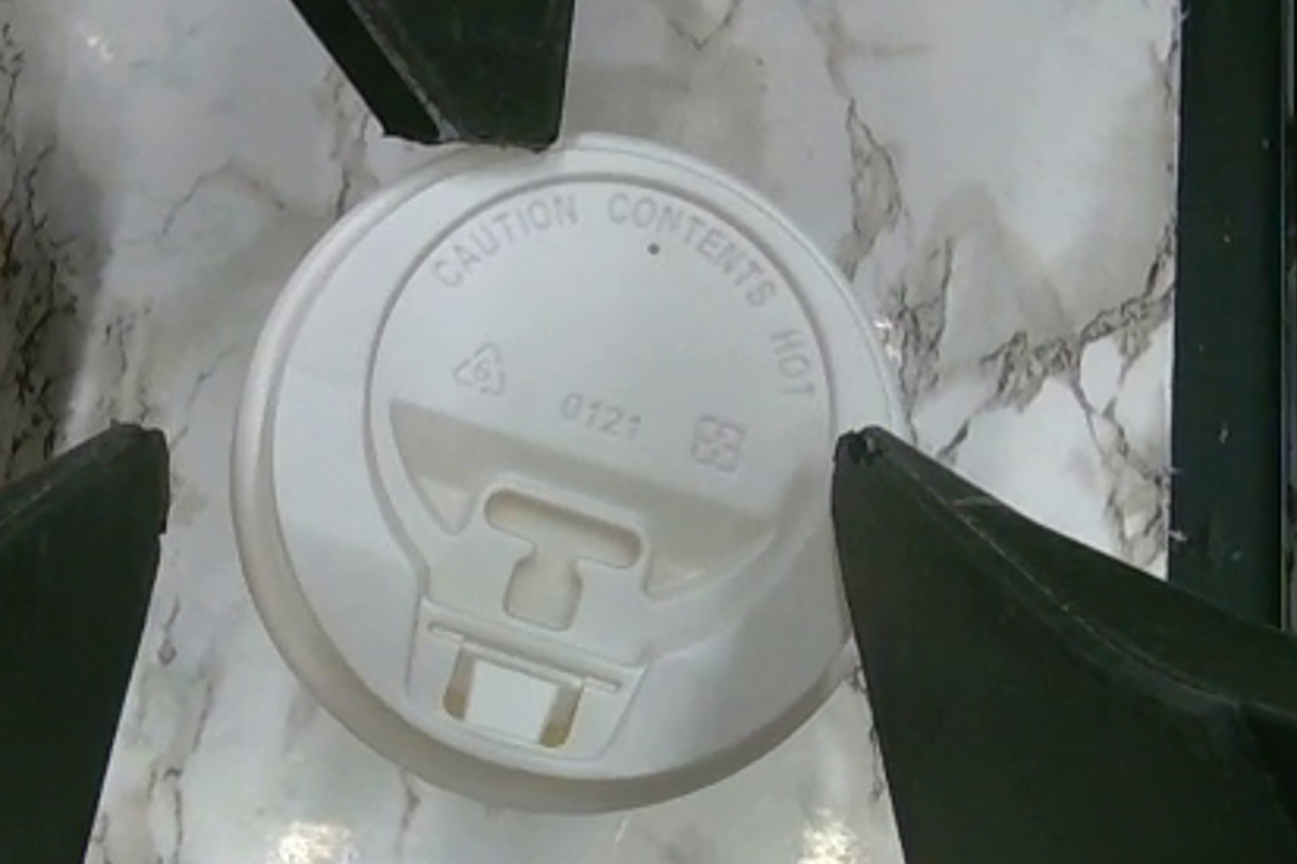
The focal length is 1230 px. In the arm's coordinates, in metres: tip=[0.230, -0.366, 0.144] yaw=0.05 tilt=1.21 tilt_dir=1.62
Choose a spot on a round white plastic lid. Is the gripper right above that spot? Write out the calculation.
Round white plastic lid: pixel (557, 384)
Going straight down, the gripper lands at: (495, 462)
Error right in the image ≈ 0.007 m
Error up in the image ≈ 0.010 m
Image right, in the arm's axes = (cos(yaw), sin(yaw)) = (cos(0.05), sin(0.05)) = (0.999, 0.050)
Image up, in the arm's axes = (-sin(yaw), cos(yaw)) = (-0.050, 0.999)
Move = error right · image right + error up · image up = 0.007 · (0.999, 0.050) + 0.010 · (-0.050, 0.999) = (0.006, 0.010) m
Goal = tip + move = (0.230, -0.366) + (0.006, 0.010) = (0.236, -0.356) m
Distance to move = √(0.006² + 0.010²) = 0.012 m
Lined up (within 0.02 m)? 0.012 < 0.02, so yes
